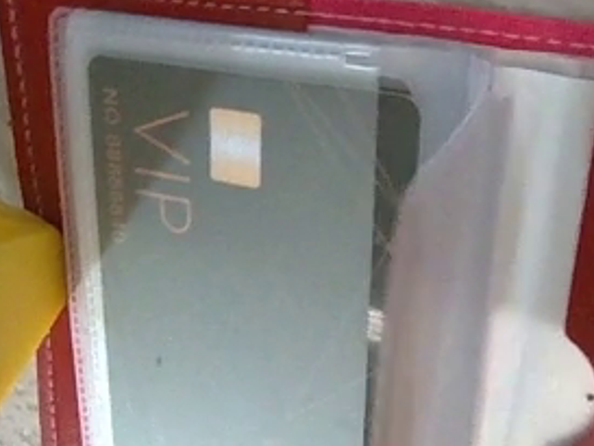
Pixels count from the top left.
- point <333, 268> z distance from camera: 12.3 centimeters
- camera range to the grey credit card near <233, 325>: 13.5 centimeters
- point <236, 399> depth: 13.9 centimeters
